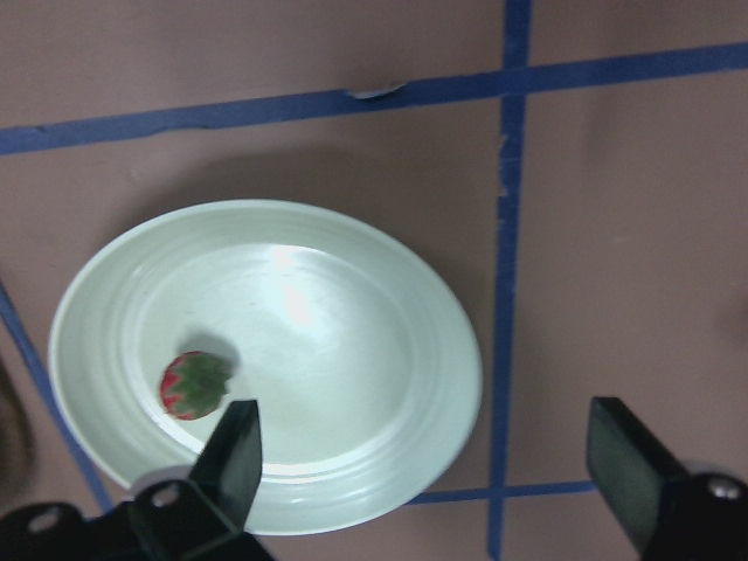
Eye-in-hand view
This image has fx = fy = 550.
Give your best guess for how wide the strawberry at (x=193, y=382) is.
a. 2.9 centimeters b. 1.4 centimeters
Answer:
a
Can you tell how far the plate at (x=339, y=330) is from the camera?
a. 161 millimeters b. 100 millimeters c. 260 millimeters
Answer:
c
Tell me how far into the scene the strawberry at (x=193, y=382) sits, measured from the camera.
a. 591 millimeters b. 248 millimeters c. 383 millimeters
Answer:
b
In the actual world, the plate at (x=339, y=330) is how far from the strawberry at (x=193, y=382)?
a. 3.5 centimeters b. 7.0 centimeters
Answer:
b
